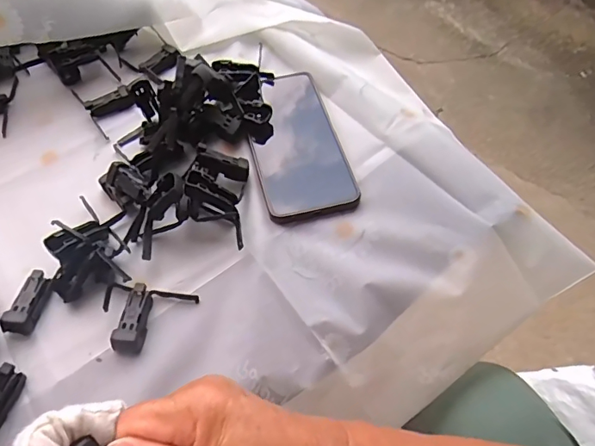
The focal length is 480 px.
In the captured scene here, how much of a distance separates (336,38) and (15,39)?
330 mm

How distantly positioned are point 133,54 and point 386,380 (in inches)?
16.71

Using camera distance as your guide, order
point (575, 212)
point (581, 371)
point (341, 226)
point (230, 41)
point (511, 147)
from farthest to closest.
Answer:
point (511, 147) > point (575, 212) > point (581, 371) > point (230, 41) > point (341, 226)

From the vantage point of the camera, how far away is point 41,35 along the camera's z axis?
1.492ft

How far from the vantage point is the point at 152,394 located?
0.31 meters

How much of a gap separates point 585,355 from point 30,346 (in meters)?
0.88

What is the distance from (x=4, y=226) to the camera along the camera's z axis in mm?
386

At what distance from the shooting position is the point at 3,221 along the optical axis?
38.9 centimetres

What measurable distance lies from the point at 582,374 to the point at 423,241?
41.0 centimetres

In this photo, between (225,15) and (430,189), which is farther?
(225,15)

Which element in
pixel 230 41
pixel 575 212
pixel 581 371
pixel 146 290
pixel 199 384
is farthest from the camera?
pixel 575 212

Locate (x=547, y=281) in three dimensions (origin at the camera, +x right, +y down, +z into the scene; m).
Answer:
(0.190, 0.045, 0.384)

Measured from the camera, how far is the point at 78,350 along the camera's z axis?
0.33 meters

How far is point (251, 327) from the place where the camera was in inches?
13.30

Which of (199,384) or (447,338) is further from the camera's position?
(447,338)

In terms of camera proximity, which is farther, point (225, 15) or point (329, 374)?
point (225, 15)

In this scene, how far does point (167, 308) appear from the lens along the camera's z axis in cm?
35.5

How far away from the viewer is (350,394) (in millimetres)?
331

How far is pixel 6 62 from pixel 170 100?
0.23 m

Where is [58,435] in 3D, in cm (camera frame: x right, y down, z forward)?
(-11.0, 9.7, 21.3)

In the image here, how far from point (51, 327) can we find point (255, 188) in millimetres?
193

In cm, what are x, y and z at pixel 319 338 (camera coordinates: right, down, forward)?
(1.5, 8.1, 33.9)

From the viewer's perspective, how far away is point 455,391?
38.9 centimetres
